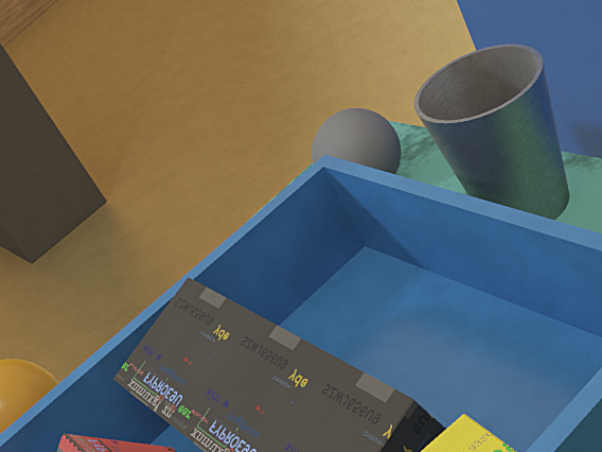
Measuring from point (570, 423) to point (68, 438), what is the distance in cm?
24.4

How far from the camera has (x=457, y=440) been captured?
295 millimetres

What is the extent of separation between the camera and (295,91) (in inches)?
108.80

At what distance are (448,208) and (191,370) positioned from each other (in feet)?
0.569

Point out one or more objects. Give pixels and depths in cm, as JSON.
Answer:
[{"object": "cup", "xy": [502, 137], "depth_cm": 61.2}, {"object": "box", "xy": [269, 396], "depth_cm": 52.1}, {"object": "ball", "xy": [358, 140], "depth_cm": 73.7}]

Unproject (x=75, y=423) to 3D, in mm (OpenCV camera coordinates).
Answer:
(-136, 120, 624)

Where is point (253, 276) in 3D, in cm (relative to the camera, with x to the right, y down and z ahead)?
(-3.1, 3.3, 67.6)

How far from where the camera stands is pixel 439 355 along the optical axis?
606 millimetres

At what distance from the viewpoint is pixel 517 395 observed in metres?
0.556

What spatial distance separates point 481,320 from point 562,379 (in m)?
0.075

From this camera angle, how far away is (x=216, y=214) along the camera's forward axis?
2.427 metres

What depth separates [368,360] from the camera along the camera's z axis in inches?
24.82

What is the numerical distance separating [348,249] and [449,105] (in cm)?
12.3

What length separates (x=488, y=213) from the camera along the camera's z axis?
1.868ft

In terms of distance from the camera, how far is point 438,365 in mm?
600
